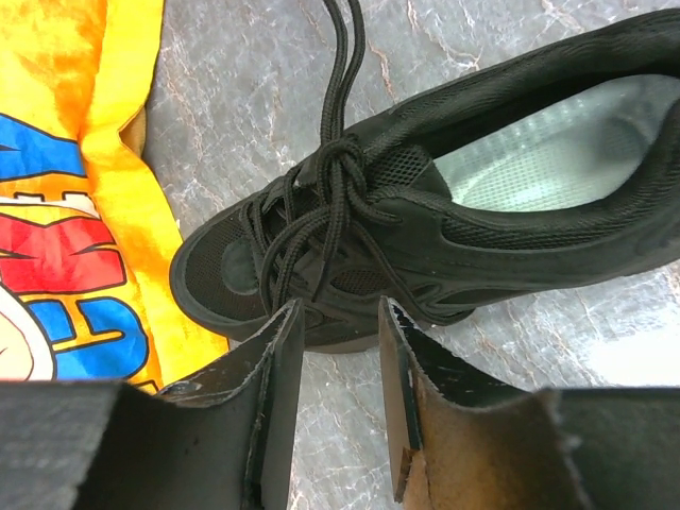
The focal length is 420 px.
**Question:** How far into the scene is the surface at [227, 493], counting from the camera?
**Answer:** About 2.6 in.

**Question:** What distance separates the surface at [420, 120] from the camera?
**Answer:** About 5.6 in.

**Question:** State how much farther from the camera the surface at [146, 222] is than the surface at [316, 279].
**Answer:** About 5.4 in.

